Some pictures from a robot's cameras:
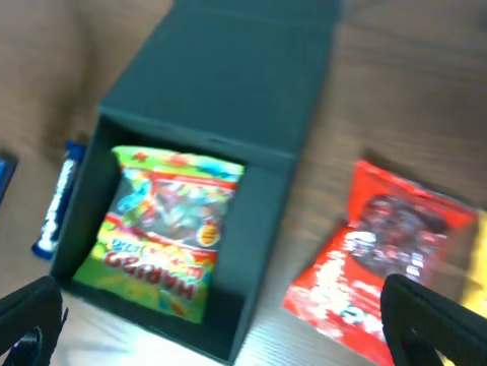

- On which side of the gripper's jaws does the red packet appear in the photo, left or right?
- right
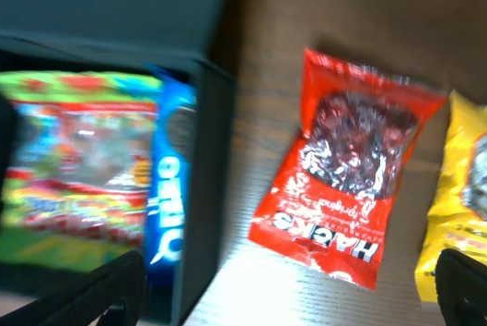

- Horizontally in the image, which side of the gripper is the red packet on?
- right
